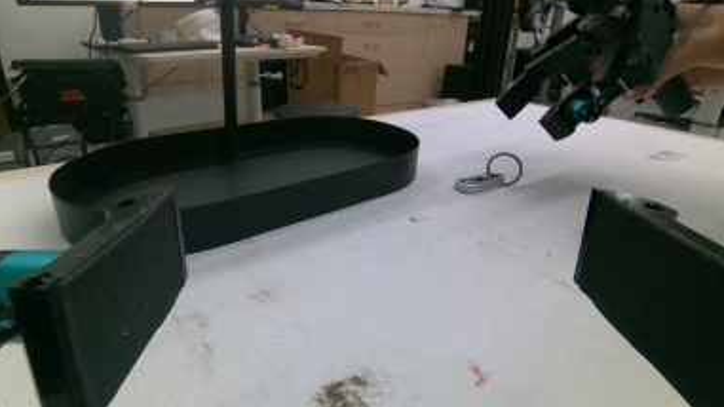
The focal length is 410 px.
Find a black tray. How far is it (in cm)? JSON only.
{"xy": [263, 175], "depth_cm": 36.8}
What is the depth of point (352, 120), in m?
0.450
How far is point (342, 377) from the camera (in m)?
0.167
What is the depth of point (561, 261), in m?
0.250
